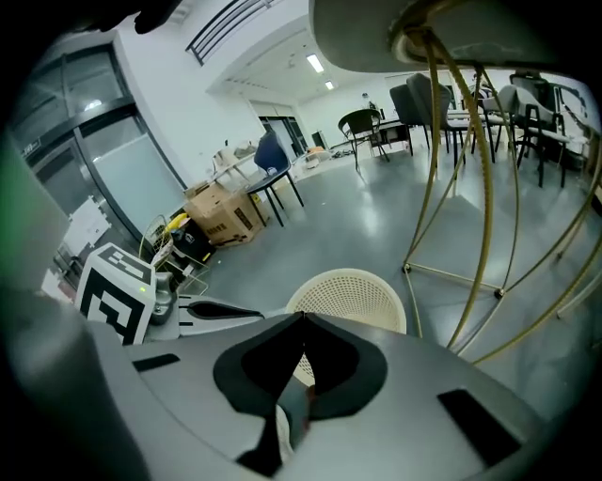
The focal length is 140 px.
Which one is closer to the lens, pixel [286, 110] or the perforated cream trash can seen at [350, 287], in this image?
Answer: The perforated cream trash can seen at [350, 287] is in front.
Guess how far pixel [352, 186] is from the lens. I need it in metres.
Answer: Estimated at 1.491 metres.
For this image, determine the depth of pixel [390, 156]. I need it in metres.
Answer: It's roughly 1.765 metres from the lens.
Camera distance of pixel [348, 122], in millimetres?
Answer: 1410 millimetres from the camera.
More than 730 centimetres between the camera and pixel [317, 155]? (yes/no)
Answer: No.
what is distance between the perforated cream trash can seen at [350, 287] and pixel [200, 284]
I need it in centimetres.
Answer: It comes to 160.5 centimetres.
